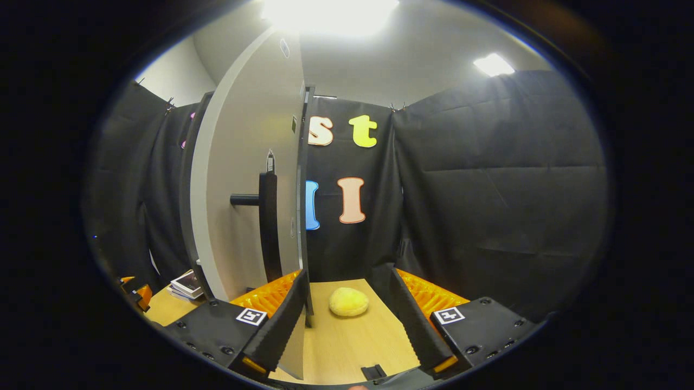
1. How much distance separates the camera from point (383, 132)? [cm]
I'd say 115.5 cm.
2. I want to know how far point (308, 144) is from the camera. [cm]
The camera is 98.4 cm from point (308, 144).
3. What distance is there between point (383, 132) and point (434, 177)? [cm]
Roughly 57.6 cm.
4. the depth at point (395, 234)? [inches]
It's 41.0 in away.
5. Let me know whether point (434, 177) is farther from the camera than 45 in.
no
